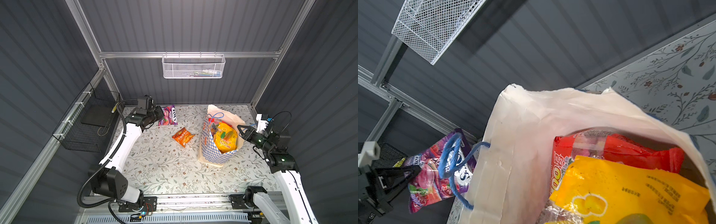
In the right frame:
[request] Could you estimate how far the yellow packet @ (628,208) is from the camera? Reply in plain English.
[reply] Close to 0.20 m.
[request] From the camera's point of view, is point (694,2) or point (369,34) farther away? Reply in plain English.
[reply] Point (369,34) is more distant.
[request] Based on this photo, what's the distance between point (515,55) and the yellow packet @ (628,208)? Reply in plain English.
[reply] Around 0.53 m, point to point.
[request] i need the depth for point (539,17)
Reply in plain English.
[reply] 0.54 m, roughly.
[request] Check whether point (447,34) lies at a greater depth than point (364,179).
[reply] yes
